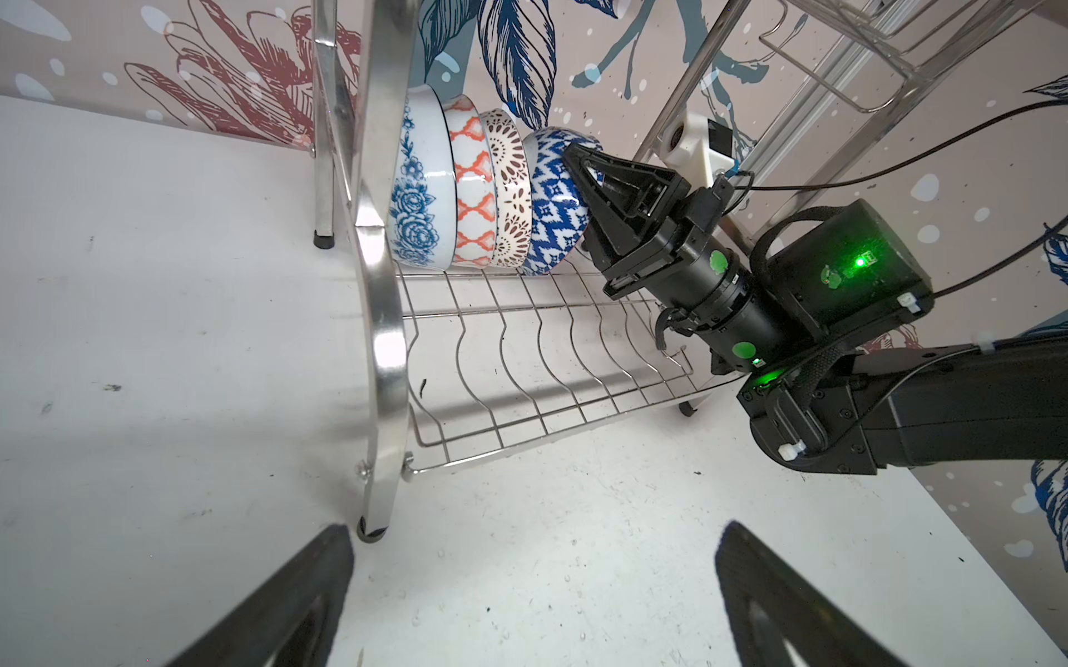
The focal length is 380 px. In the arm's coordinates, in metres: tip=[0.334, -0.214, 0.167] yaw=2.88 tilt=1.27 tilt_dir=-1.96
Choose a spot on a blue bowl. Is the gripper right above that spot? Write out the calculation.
Blue bowl: pixel (549, 214)
Where the gripper would land: (410, 637)
Error right in the image ≈ 0.027 m
Error up in the image ≈ 0.207 m
Image right, in the arm's axes = (cos(yaw), sin(yaw)) = (cos(2.88), sin(2.88)) = (-0.966, 0.259)
Image up, in the arm's axes = (-sin(yaw), cos(yaw)) = (-0.259, -0.966)
Move = error right · image right + error up · image up = 0.027 · (-0.966, 0.259) + 0.207 · (-0.259, -0.966) = (-0.080, -0.193) m
Target = tip + move = (0.334, -0.214) + (-0.080, -0.193) = (0.254, -0.407) m
Distance to move = √((-0.080)² + (-0.193)²) = 0.209 m
Lined up (within 0.02 m)? 0.209 ≥ 0.02, so no
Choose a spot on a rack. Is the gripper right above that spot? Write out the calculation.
Rack: pixel (381, 346)
Where the gripper would land: (410, 637)
Error right in the image ≈ -0.048 m
Error up in the image ≈ 0.056 m
Image right, in the arm's axes = (cos(yaw), sin(yaw)) = (cos(2.88), sin(2.88)) = (-0.966, 0.259)
Image up, in the arm's axes = (-sin(yaw), cos(yaw)) = (-0.259, -0.966)
Move = error right · image right + error up · image up = -0.048 · (-0.966, 0.259) + 0.056 · (-0.259, -0.966) = (0.032, -0.067) m
Target = tip + move = (0.334, -0.214) + (0.032, -0.067) = (0.366, -0.281) m
Distance to move = √(0.032² + (-0.067)²) = 0.074 m
Lined up (within 0.02 m)? 0.074 ≥ 0.02, so no
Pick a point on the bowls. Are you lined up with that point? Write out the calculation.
Bowls: pixel (470, 192)
Where the gripper would land: (410, 637)
Error right in the image ≈ -0.029 m (as if seen from straight overhead; perspective puts the point's pixel right of the landing spot)
Error up in the image ≈ 0.190 m
Image right, in the arm's axes = (cos(yaw), sin(yaw)) = (cos(2.88), sin(2.88)) = (-0.966, 0.259)
Image up, in the arm's axes = (-sin(yaw), cos(yaw)) = (-0.259, -0.966)
Move = error right · image right + error up · image up = -0.029 · (-0.966, 0.259) + 0.190 · (-0.259, -0.966) = (-0.021, -0.191) m
Target = tip + move = (0.334, -0.214) + (-0.021, -0.191) = (0.313, -0.405) m
Distance to move = √((-0.021)² + (-0.191)²) = 0.192 m
Lined up (within 0.02 m)? 0.192 ≥ 0.02, so no
